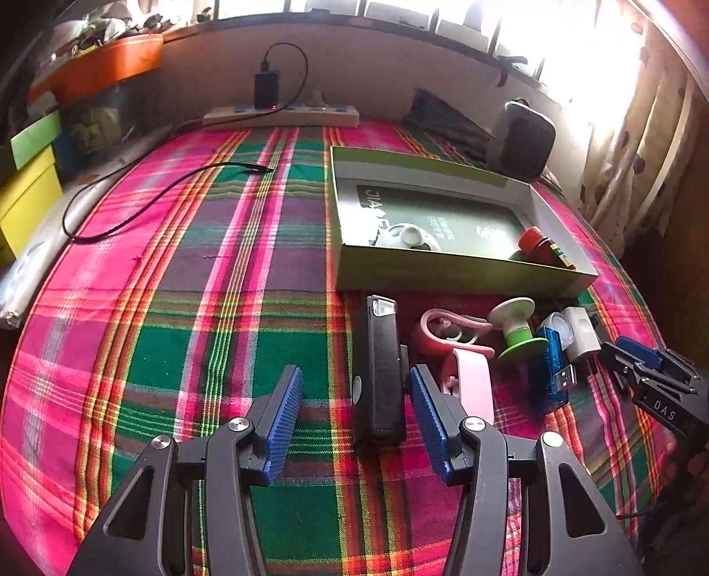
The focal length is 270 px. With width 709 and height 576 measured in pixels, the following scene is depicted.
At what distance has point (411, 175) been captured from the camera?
0.249 meters

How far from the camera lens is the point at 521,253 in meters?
0.221

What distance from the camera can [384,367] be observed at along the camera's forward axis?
0.109m

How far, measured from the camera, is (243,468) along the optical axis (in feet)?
0.201

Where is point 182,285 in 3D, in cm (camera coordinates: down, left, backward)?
(-1.0, 10.8, -14.8)

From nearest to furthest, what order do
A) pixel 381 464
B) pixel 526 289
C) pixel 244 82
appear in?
1. pixel 381 464
2. pixel 526 289
3. pixel 244 82

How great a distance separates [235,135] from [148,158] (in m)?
0.135

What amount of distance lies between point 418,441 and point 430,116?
0.555 meters

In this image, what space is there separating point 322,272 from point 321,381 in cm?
7.1

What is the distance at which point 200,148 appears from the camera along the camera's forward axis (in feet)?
0.923

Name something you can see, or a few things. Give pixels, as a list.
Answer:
- thin black cable (153,202)

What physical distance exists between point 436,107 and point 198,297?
20.88 inches

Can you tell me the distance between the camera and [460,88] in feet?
1.319

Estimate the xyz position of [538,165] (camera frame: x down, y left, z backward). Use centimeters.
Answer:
(-23.1, -31.5, -34.4)

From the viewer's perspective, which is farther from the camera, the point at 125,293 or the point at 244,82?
the point at 244,82

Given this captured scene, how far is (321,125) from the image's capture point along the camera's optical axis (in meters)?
0.369

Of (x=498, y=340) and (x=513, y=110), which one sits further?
(x=513, y=110)

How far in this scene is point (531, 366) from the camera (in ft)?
0.477
